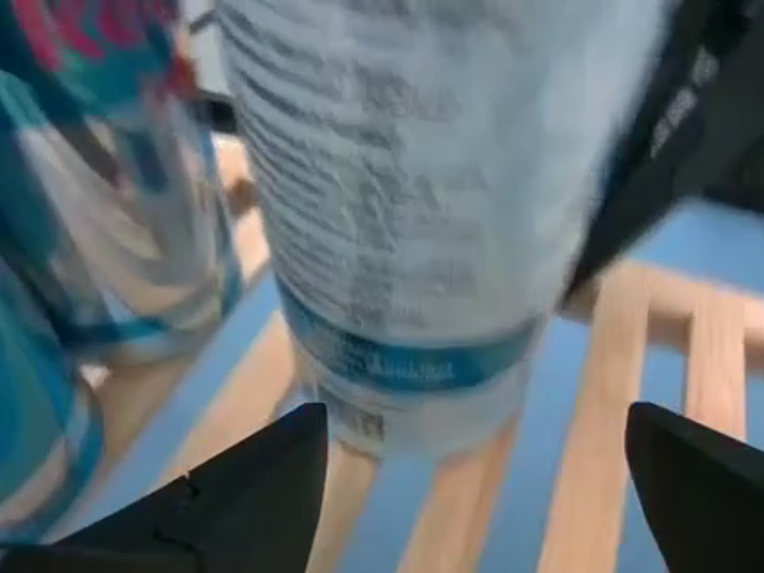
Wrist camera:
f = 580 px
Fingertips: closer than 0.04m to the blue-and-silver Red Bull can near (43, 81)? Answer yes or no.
no
